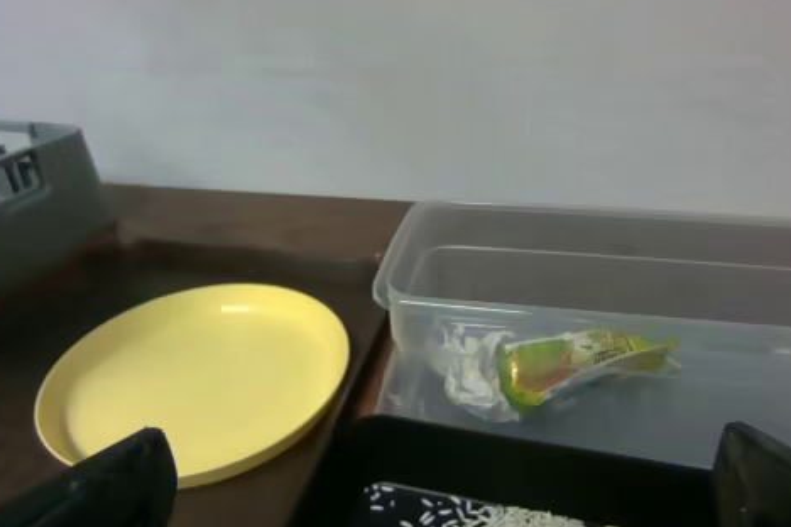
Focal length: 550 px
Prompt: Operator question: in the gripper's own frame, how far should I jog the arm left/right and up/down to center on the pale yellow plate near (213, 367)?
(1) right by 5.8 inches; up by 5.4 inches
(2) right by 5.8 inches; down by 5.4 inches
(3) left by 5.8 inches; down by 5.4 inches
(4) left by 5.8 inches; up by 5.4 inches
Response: 3

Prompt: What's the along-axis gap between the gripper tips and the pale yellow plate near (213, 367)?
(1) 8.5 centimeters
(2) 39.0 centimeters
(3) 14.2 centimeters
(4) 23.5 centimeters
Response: 4

